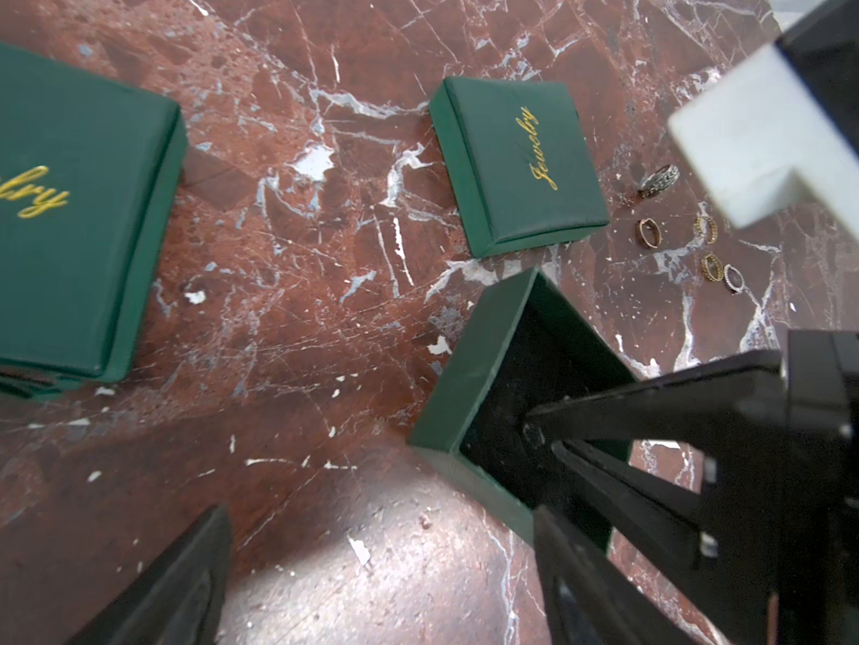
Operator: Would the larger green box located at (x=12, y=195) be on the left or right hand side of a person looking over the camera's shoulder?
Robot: Left
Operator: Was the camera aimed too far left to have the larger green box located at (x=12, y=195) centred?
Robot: No
